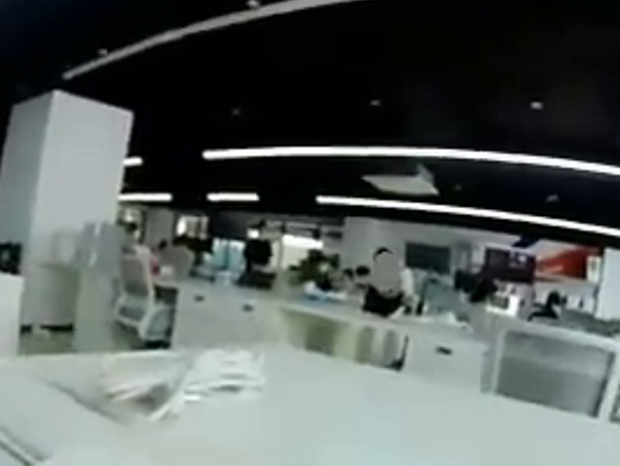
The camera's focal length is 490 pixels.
### Estimate depth: pixel <576, 43>.
around 8.9 ft

### Estimate depth: pixel <602, 241>.
around 15.9 ft

### Estimate depth: pixel <161, 29>.
around 11.5 ft

### Estimate depth: pixel <399, 464>.
around 1.5 ft

### Estimate depth: pixel <80, 380>.
around 1.8 ft

### Estimate depth: pixel <569, 136>.
around 13.1 ft

### distance from camera to pixel <47, 450>?
around 1.1 ft

